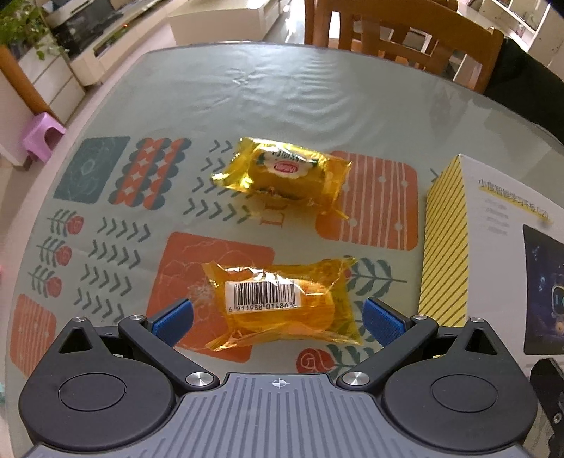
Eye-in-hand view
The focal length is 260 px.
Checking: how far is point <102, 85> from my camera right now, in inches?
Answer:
About 60.5 in.
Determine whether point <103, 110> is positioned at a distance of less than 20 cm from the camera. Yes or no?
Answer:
No.
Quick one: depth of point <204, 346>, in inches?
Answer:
About 7.8 in.
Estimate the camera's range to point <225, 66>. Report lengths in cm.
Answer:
About 32.5 cm.
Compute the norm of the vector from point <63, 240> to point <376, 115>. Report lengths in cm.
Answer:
About 40.7 cm.
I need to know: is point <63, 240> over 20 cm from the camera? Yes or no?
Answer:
Yes.
